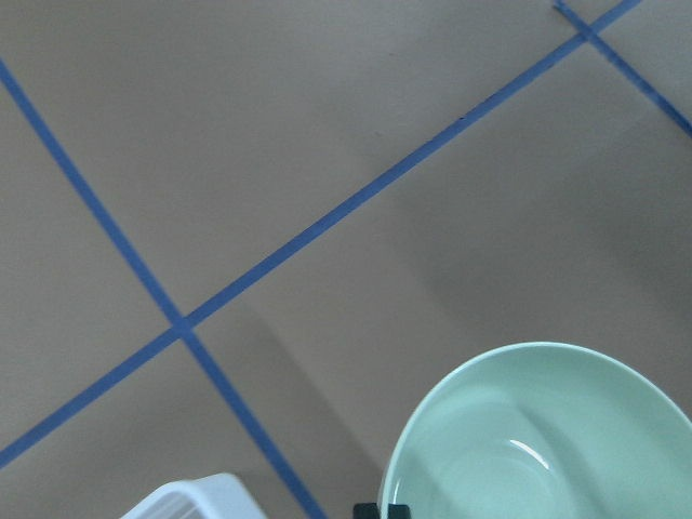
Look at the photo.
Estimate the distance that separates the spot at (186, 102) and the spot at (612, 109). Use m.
0.344 meters.
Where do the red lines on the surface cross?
The lines on the surface are blue, not red, and they cross at the left and at the top right.
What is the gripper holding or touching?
Its dark fingertips appear to be at the rim of the pale green bowl.
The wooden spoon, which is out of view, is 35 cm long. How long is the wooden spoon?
The wooden spoon is 35 cm long.
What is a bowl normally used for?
Holding food
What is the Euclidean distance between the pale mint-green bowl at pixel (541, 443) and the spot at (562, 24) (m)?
0.354 meters.
